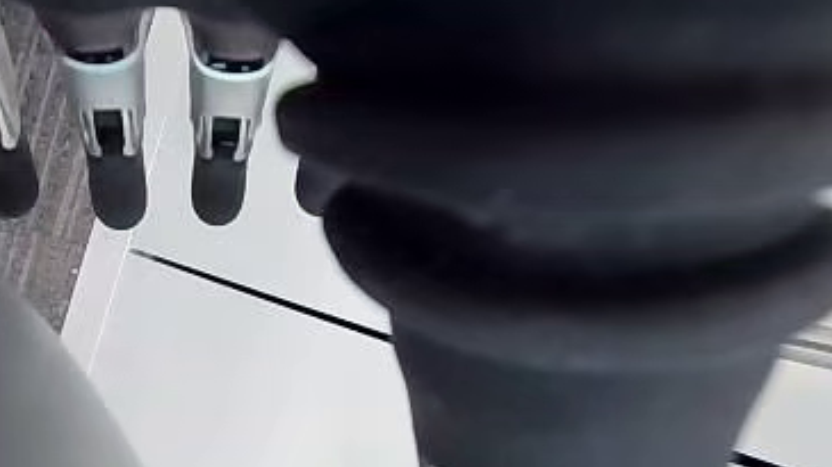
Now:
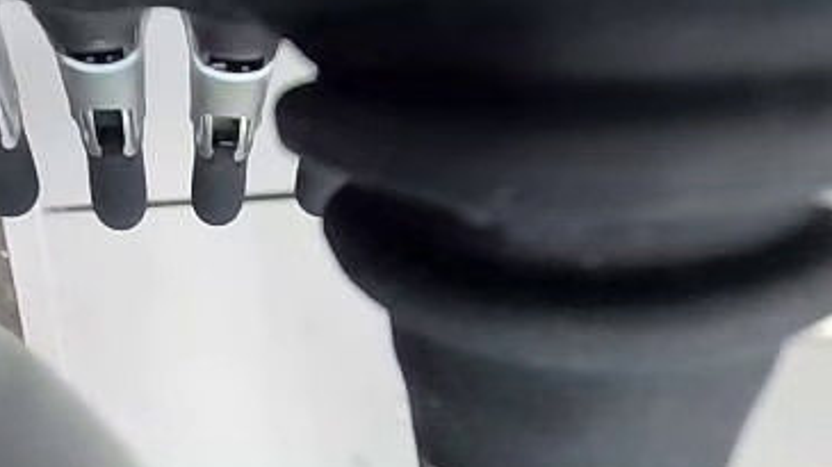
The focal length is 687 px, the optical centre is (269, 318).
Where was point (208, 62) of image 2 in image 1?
on the gripper
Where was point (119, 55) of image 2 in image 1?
on the gripper
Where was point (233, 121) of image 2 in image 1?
on the gripper
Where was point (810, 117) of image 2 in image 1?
on the gripper
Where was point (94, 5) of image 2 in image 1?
on the gripper
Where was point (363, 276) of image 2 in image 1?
on the gripper
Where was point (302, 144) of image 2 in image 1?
on the gripper
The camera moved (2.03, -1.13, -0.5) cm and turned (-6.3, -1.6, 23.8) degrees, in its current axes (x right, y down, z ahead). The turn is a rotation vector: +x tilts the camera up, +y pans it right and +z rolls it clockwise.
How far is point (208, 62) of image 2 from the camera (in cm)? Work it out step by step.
Match in image 1: it moves with the camera, so can't triangulate
Depth: about 14.6 cm
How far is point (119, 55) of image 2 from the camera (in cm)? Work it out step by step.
Match in image 1: it moves with the camera, so can't triangulate
Depth: about 13.7 cm
